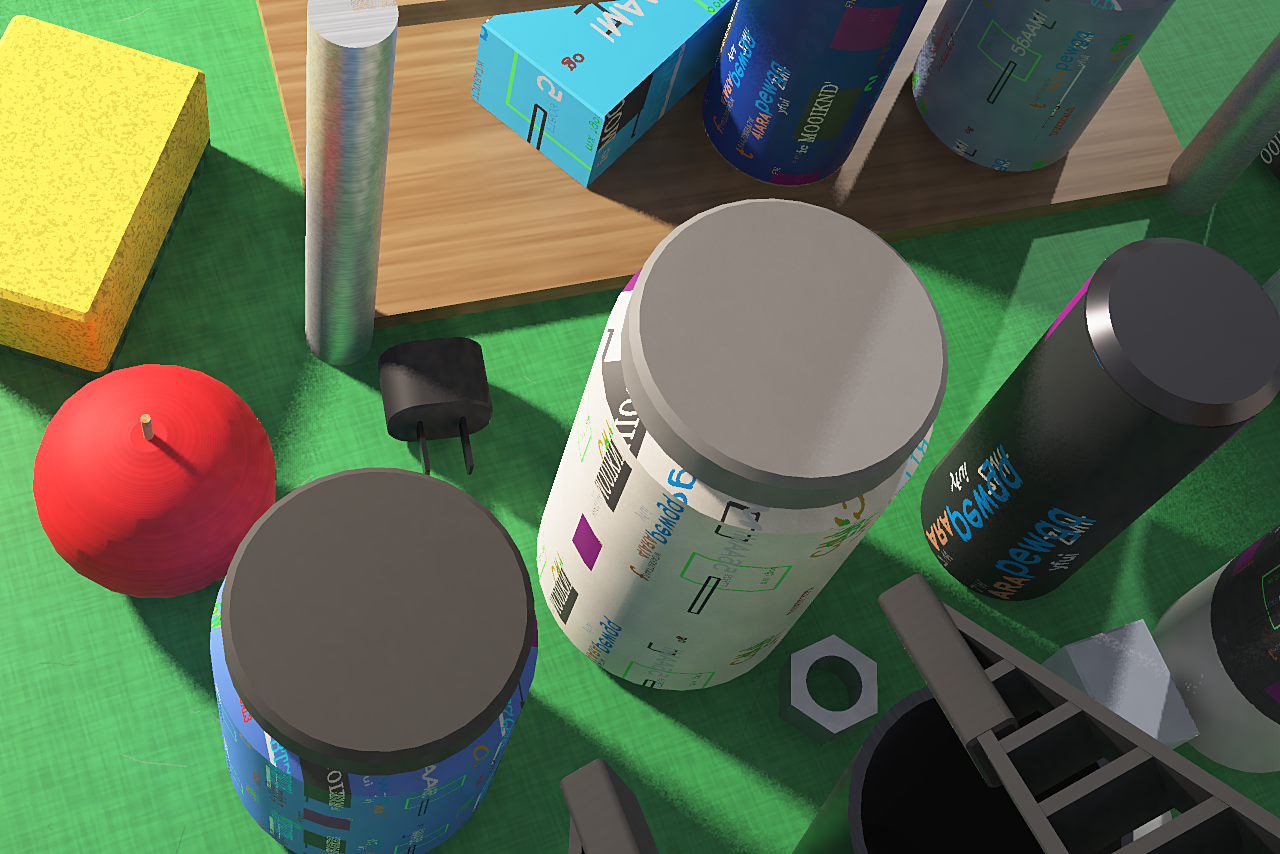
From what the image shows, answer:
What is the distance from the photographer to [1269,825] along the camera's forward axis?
176 mm

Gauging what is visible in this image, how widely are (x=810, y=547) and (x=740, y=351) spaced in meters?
0.050

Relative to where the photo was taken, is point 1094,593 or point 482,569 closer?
point 482,569

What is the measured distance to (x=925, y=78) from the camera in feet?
1.894

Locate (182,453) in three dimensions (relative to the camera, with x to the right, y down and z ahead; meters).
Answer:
(-0.118, 0.007, 0.439)

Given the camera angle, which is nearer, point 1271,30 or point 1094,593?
point 1094,593

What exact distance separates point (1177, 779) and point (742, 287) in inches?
8.38

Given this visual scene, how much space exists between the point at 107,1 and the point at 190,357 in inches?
5.31

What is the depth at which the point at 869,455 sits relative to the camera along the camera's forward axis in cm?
37.1

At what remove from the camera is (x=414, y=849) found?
44.5cm

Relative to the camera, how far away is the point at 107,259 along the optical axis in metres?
0.477

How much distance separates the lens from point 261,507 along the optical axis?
45.6 centimetres

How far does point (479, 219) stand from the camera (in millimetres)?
543

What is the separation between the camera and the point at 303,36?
561 mm

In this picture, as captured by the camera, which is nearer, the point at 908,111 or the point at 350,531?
the point at 350,531

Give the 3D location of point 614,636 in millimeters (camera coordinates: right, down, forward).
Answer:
(-7, 57, 465)

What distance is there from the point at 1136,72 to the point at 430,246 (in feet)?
0.882
